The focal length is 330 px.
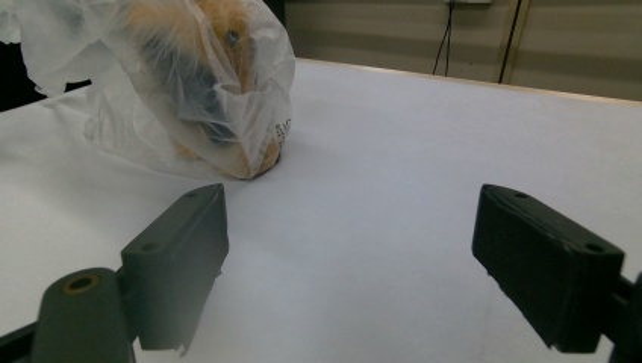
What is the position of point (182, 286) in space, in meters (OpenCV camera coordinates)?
(-0.030, 0.023, 0.072)

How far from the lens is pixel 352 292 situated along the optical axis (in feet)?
0.59

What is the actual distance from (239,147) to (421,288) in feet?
0.54

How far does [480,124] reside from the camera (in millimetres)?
328

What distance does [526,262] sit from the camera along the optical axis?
74mm

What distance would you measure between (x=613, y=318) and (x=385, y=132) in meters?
0.28

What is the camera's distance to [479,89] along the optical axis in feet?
1.31

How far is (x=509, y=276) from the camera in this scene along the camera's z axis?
8.1 cm

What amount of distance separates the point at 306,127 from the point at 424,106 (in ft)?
0.45

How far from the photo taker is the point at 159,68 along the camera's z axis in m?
0.23

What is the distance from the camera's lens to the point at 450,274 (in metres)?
0.18

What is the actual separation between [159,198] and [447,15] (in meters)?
1.42

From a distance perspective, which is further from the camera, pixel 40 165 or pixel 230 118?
pixel 40 165

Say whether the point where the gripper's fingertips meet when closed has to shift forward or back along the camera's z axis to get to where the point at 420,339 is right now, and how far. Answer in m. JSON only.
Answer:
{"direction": "forward", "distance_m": 0.045}

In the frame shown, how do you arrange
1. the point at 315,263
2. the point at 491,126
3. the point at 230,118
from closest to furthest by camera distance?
the point at 315,263, the point at 230,118, the point at 491,126

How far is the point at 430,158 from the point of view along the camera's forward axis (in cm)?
28.5

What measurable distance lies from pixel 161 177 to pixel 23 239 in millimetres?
104

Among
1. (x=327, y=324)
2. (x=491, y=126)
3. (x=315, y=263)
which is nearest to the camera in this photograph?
(x=327, y=324)

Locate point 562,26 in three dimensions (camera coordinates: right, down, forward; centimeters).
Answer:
(88.1, -56.4, 118.9)

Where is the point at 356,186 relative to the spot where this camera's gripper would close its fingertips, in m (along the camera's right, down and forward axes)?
(0.020, -0.002, 0.147)

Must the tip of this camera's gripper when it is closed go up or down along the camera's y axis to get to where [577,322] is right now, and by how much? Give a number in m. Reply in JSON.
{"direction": "down", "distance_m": 0.021}

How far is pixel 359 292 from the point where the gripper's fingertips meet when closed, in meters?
0.09

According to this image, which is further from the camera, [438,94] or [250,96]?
[438,94]

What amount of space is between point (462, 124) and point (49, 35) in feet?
1.23

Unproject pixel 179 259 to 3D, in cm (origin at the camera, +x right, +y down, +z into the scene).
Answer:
(-3.0, 1.7, 7.1)

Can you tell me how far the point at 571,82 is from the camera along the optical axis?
126.8 cm

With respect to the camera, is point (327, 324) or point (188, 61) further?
point (188, 61)
